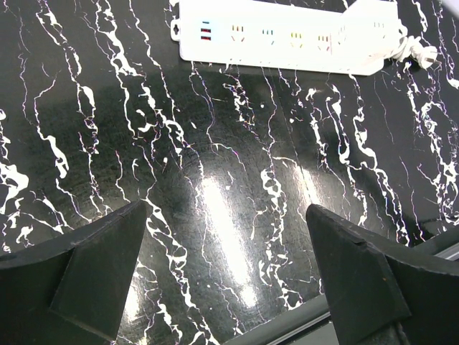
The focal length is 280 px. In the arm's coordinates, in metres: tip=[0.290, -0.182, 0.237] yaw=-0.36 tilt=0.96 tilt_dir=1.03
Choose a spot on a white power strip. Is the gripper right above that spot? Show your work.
White power strip: at (246, 32)
Where the gripper would land: (185, 201)
Gap right in the image: about 0.071 m
Gap up in the image: about 0.221 m
Image right, in the arm's axes = (cos(yaw), sin(yaw)) = (cos(-0.36), sin(-0.36)) = (0.936, -0.352)
Image up, in the arm's axes = (-sin(yaw), cos(yaw)) = (0.352, 0.936)
Move = gap right * image right + gap up * image up = 0.071 * (0.936, -0.352) + 0.221 * (0.352, 0.936) = (0.144, 0.182) m
New position = tip + move = (0.290, -0.182) + (0.144, 0.182) = (0.434, 0.000) m
Distance to move = sqrt(0.144^2 + 0.182^2) = 0.232 m
Lined up (within 0.02 m)? 0.232 >= 0.02, so no
